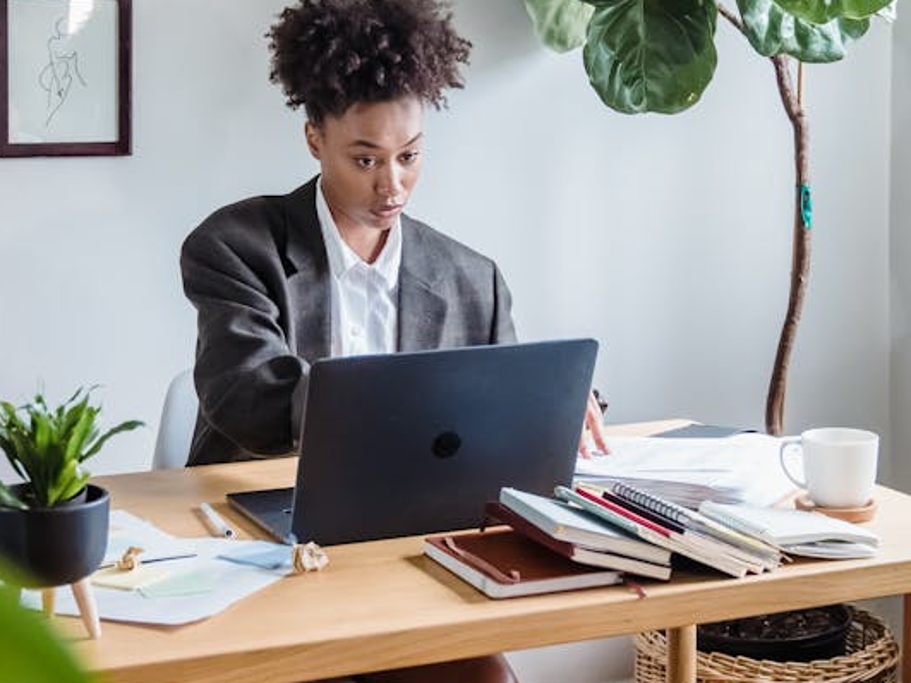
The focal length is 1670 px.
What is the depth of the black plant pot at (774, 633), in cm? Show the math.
Endpoints: (698, 650), (851, 628)
True size ≈ 28.4 cm
Size in pixels = √((851 − 698)² + (650 − 628)²) = 155 px
Depth = focal length × true size / size in pixels = 1670 × 28.4 / 155 = 306.0 cm
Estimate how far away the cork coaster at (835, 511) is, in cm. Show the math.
Endpoints: (795, 505), (876, 509)
True size ≈ 10.6 cm
Size in pixels = √((876 − 795)² + (509 − 505)²) = 81 px
Depth = focal length × true size / size in pixels = 1670 × 10.6 / 81 = 218.5 cm
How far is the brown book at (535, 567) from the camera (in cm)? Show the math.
Endpoints: (424, 546), (623, 579)
True size ≈ 22.9 cm
Size in pixels = √((623 − 424)² + (579 − 546)²) = 202 px
Depth = focal length × true size / size in pixels = 1670 × 22.9 / 202 = 189.3 cm
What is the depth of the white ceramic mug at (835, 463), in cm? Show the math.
Endpoints: (781, 465), (878, 465)
True size ≈ 12.6 cm
Size in pixels = 878 − 781 = 97 px
Depth = focal length × true size / size in pixels = 1670 × 12.6 / 97 = 216.9 cm
